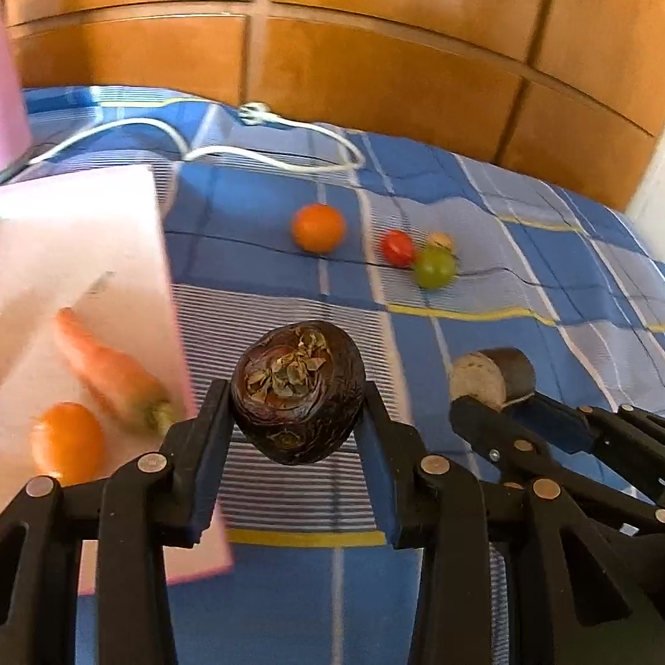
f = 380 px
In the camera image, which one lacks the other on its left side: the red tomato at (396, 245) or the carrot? The carrot.
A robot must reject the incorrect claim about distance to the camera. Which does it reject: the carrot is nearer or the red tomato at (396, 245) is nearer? The red tomato is nearer.
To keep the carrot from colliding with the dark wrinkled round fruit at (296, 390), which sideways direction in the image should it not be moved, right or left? Right.
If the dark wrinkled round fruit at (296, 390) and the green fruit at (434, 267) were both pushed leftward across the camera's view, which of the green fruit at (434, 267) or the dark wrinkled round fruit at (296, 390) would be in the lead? The dark wrinkled round fruit.
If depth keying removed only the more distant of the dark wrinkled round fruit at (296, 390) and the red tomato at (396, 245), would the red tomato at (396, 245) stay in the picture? No.
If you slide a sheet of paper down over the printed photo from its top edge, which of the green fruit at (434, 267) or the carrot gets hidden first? The green fruit.
